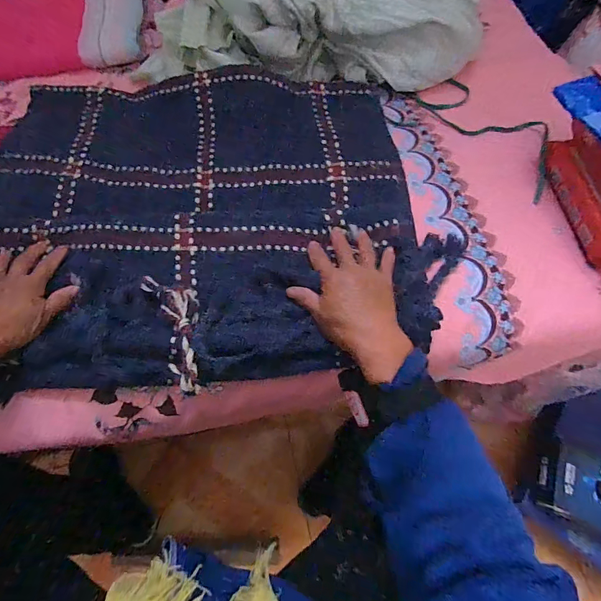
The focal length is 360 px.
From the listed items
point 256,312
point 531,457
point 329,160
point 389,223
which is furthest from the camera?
point 531,457

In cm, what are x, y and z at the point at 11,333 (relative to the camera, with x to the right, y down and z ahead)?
(-30.1, 3.2, 37.0)

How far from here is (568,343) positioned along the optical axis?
1.798ft

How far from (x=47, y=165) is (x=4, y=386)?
30.3 centimetres

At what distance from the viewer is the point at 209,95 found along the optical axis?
525mm

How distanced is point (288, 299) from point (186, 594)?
264 mm

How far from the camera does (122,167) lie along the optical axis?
1.612ft

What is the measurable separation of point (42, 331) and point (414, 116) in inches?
23.43

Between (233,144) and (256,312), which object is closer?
(256,312)

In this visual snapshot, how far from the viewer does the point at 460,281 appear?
459 millimetres

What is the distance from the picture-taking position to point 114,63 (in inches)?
22.84

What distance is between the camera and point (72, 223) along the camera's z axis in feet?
1.489

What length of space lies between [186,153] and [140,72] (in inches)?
8.84

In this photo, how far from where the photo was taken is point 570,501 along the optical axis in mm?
677

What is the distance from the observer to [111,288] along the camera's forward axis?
0.416m

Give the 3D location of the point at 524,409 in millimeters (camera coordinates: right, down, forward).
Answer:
(444, 210, 764)

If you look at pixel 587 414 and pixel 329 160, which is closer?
pixel 329 160

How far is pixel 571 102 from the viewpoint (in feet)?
1.461

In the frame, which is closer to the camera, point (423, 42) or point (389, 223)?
point (389, 223)

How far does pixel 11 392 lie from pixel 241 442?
1.855 feet

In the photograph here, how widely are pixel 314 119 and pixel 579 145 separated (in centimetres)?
35.9

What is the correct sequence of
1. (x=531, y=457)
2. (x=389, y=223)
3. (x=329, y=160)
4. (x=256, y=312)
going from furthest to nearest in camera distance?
(x=531, y=457), (x=329, y=160), (x=389, y=223), (x=256, y=312)

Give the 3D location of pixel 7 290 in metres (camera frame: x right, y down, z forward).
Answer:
(-0.333, -0.013, 0.400)
